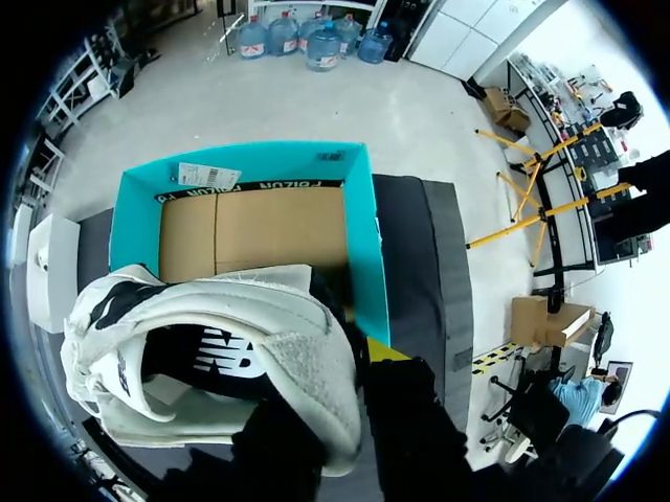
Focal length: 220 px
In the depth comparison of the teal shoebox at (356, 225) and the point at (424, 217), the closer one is the teal shoebox at (356, 225).
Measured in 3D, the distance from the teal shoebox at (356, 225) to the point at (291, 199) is 5.7 in.
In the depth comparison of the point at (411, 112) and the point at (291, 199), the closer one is the point at (291, 199).
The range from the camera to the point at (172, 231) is 13.0 in.
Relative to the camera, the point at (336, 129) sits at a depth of 52.7 in.
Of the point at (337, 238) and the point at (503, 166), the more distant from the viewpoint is the point at (503, 166).
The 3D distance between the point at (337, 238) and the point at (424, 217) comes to 8.1 in.
